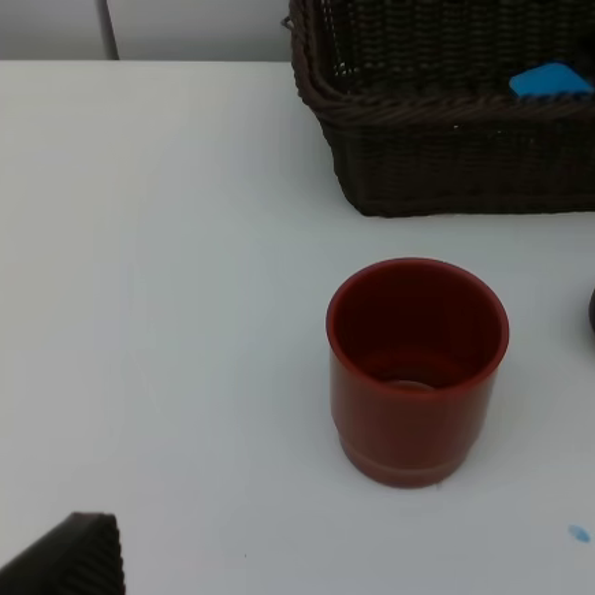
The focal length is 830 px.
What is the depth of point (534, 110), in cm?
45.0
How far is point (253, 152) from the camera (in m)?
0.570
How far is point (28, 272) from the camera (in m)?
0.490
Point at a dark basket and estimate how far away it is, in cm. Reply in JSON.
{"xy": [402, 78], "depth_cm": 61.4}
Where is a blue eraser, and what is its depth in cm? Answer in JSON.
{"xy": [551, 78], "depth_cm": 58.2}
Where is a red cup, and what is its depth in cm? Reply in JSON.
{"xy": [415, 324], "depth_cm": 41.7}
